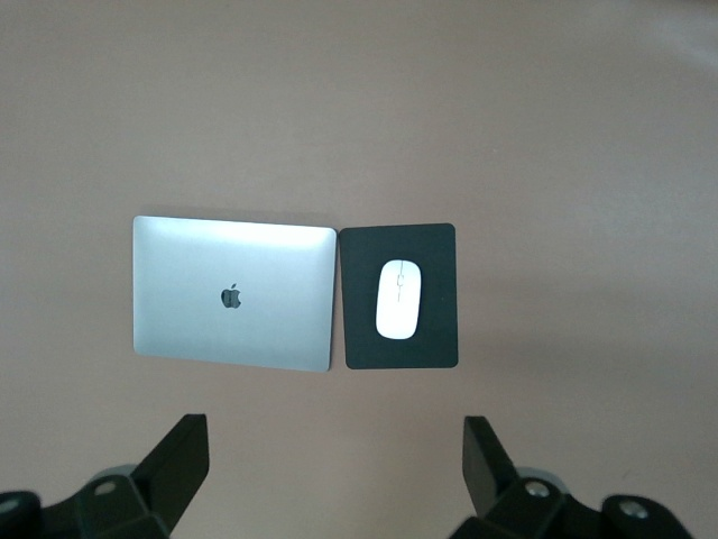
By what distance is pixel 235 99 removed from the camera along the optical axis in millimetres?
620

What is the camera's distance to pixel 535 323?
2.027 ft

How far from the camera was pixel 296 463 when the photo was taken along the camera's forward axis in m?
0.670

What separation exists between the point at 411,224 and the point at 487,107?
0.621 feet

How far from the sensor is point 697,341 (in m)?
0.602

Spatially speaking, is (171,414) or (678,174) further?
(171,414)

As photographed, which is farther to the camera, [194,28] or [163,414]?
[163,414]

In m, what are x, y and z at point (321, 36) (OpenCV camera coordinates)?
(-0.057, -0.331, 0.601)

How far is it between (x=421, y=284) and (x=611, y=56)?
1.299 feet

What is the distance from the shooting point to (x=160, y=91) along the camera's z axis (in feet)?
2.056

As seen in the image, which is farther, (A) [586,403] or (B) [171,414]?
(B) [171,414]

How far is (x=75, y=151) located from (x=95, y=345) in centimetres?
29.8

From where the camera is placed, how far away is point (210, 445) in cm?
67.8

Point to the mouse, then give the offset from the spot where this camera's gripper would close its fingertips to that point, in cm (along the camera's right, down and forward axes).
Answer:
[397, 298], offset (6.0, -2.9, 45.3)

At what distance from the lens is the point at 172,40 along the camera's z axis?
24.34 inches

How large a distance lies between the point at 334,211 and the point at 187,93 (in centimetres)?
27.3

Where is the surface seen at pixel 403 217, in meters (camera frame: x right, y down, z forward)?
(0.058, -0.081, 0.617)

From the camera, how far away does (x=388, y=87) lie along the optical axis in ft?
1.970

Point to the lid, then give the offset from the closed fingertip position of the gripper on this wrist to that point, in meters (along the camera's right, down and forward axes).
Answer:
(233,293), offset (-0.180, -0.034, 0.478)
